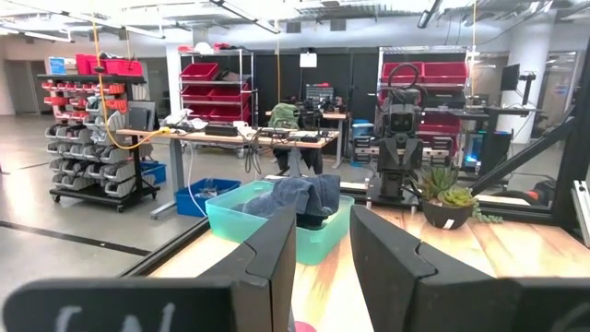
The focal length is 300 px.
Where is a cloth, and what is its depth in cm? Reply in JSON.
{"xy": [308, 192], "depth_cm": 53.5}
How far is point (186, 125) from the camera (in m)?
2.575
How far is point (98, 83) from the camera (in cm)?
259.7
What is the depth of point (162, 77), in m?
5.411
